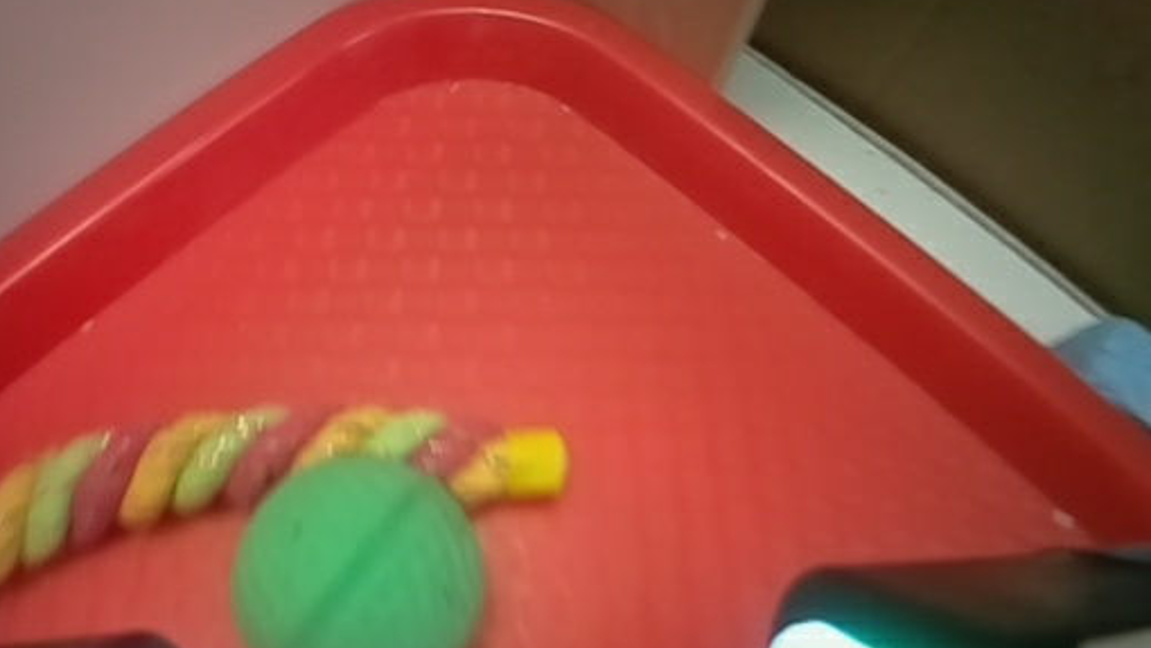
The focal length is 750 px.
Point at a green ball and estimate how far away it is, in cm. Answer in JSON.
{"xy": [359, 590], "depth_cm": 10.9}
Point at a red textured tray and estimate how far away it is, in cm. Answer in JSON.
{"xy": [459, 202], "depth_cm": 17.3}
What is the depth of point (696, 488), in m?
0.154
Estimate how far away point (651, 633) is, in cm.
14.3
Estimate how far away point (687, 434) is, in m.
0.158
